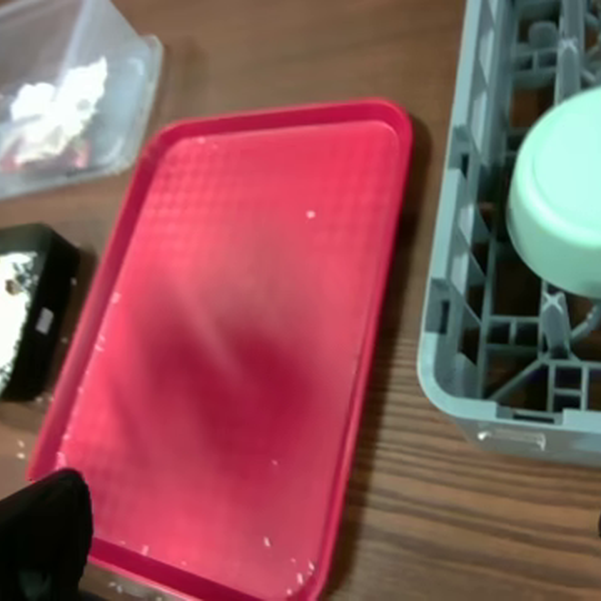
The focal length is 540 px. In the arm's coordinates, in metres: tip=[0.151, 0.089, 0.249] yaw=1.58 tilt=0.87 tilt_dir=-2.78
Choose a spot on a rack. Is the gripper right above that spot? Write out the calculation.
Rack: pixel (453, 286)
Going straight down, the gripper lands at: (514, 509)
Gap right in the picture ≈ -0.012 m
Gap up in the picture ≈ 0.112 m
Picture right, in the arm's axes = (cos(yaw), sin(yaw)) = (cos(1.58), sin(1.58)) = (-0.009, 1.000)
Picture up, in the arm's axes = (-sin(yaw), cos(yaw)) = (-1.000, -0.009)
Move = gap right × picture right + gap up × picture up = -0.012 × (-0.009, 1.000) + 0.112 × (-1.000, -0.009) = (-0.112, -0.013) m
New position = tip + move = (0.151, 0.089) + (-0.112, -0.013) = (0.039, 0.076) m
Length of the move = √((-0.112)² + (-0.013)²) = 0.113 m
Lined up (within 0.02 m)? 0.113 ≥ 0.02, so no
